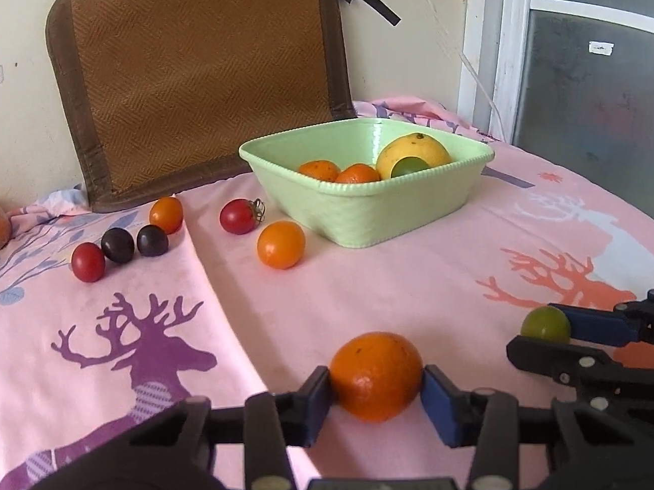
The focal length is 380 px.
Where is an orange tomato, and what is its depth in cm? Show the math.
Position in the image: (280, 245)
Endpoints: (256, 245), (305, 245)
Size in pixels = 305 − 256 = 49 px
Actual size ≈ 3.1 cm
Depth = focal length × actual size ÷ size in pixels = 380 × 3.1 ÷ 49 = 24.0 cm
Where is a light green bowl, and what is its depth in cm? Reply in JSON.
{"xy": [397, 214], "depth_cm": 24.9}
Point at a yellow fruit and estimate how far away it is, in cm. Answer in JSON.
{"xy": [412, 153], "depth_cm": 27.0}
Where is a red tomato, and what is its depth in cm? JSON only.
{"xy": [238, 216], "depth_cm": 26.0}
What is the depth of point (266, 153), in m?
0.32
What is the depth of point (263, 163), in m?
0.25
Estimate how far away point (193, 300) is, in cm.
20.8
